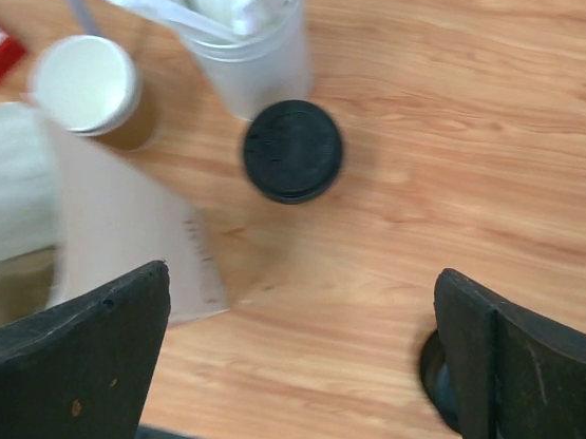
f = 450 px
Question: State how much farther from the camera point (415,413) is than point (68,438). [cm]
Answer: 33.3 centimetres

Question: State how much farther from the camera point (407,139) is than point (452,342). [cm]
Answer: 34.6 centimetres

Question: State how much farther from the camera point (437,29) is than point (554,408). [cm]
Answer: 41.6 centimetres

Question: Let me know whether point (287,299) is farther from the camera than 80 centimetres.
Answer: no

Question: Judging from the image, how far is point (554,408) from point (407,139), in cm?
Answer: 42.3 centimetres

